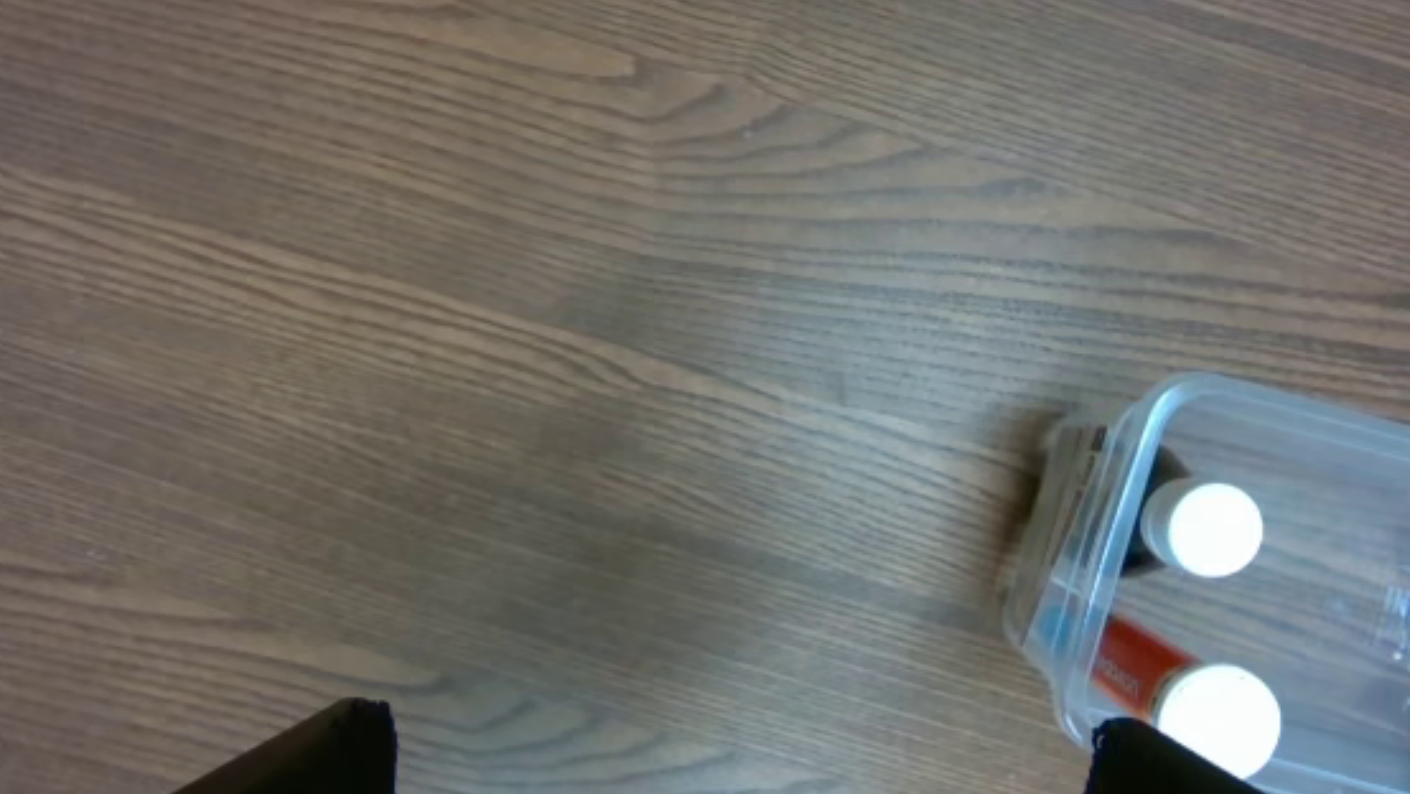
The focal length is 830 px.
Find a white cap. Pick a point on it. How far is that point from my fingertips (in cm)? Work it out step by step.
Where the fingertips would meet: pixel (731, 747), depth ≈ 9.5 cm
White cap: pixel (1220, 706), depth ≈ 23.3 cm
Forward = object depth − fingertip depth = 23.3 − 9.5 = 13.8 cm
Right of the fingertips ≈ 13.7 cm
Down from the fingertips ≈ 3.8 cm
Distance = √(forward² + right² + down²) = √(13.8² + 13.7² + 3.8²) = 19.8 cm
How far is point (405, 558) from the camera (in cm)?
36.4
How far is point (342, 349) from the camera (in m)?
0.36
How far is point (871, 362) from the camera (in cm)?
36.6
